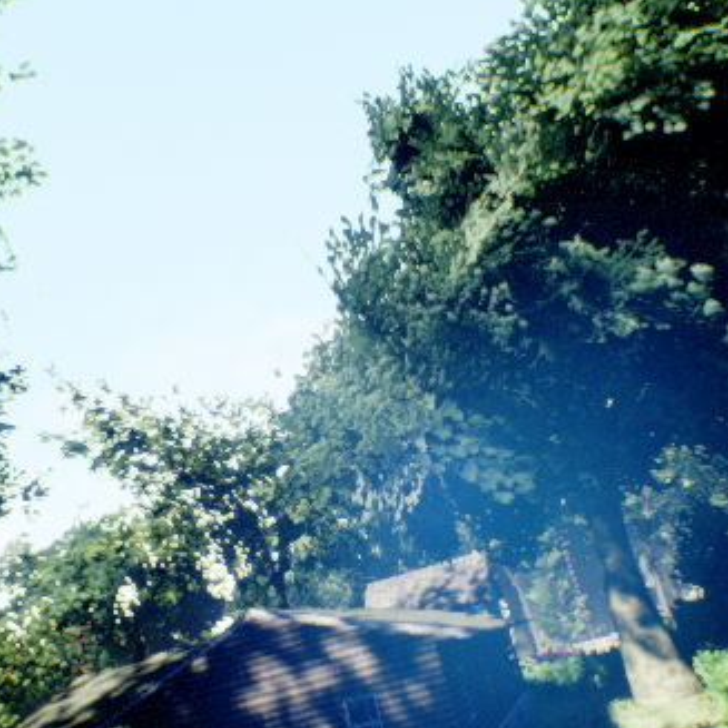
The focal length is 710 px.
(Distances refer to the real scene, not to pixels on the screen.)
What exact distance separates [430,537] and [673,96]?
20414 mm

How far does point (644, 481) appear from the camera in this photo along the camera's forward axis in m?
22.7

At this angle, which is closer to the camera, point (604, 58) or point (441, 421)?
point (604, 58)

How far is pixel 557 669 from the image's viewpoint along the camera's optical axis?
40.2m

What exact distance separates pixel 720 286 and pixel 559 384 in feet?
18.6

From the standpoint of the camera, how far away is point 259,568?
136ft

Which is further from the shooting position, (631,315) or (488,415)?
(488,415)

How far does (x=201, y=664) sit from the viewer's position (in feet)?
70.2

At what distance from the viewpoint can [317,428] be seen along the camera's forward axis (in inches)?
1139

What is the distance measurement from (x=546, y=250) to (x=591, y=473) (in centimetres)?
695

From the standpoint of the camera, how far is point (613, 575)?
1057 inches

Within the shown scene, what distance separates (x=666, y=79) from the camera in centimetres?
1869

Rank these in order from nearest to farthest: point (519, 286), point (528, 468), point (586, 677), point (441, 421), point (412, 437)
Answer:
point (519, 286) < point (528, 468) < point (412, 437) < point (441, 421) < point (586, 677)

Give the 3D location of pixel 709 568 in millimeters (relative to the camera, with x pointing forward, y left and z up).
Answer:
(38438, -19284, -11582)

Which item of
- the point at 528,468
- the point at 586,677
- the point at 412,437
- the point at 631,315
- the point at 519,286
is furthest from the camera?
the point at 586,677

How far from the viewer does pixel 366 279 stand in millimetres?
20033

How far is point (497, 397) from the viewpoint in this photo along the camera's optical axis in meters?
24.2

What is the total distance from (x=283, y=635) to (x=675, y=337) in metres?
14.2

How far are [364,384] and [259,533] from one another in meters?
21.4

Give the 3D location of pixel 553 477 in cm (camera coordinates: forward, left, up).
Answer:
(2274, -615, -379)

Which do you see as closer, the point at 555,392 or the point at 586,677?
the point at 555,392

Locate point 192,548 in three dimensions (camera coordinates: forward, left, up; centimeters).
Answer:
(4643, 1138, -1252)

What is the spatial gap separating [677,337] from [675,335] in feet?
0.88
